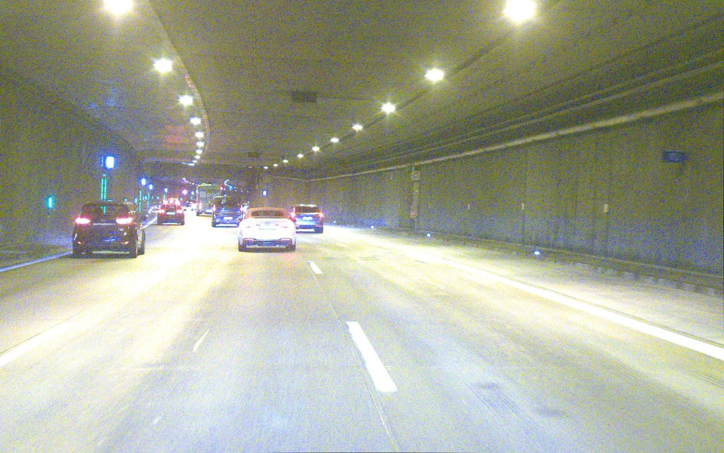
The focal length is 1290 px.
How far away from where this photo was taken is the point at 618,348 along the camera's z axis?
13.5m

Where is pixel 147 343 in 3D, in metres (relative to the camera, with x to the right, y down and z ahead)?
(-2.24, 1.28, 13.66)

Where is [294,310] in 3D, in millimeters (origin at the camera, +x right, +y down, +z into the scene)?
(-901, 1225, 17972)

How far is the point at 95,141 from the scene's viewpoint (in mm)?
55473

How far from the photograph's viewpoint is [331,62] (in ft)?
107

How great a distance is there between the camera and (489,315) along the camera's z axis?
17434mm

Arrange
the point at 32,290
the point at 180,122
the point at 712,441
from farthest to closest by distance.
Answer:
the point at 180,122 > the point at 32,290 > the point at 712,441

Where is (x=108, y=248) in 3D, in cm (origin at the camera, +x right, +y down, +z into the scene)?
(-683, 73, 3514)

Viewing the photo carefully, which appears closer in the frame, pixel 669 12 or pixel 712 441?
pixel 712 441

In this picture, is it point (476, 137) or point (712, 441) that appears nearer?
point (712, 441)

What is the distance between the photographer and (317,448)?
7.90m

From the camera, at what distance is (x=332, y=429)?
8.60 meters

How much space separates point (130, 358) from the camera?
12.5m

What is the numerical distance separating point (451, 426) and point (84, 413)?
2.63 metres

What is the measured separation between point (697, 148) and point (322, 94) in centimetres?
1660

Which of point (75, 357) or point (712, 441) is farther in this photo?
point (75, 357)

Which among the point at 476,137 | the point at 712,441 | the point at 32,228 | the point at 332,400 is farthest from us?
the point at 476,137

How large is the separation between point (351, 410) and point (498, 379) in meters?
2.11

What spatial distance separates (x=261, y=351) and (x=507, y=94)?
89.8 feet

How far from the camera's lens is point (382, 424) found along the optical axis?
8.89m

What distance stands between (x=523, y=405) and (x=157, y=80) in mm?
32246

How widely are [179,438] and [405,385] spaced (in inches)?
114

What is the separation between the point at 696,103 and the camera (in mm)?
25774
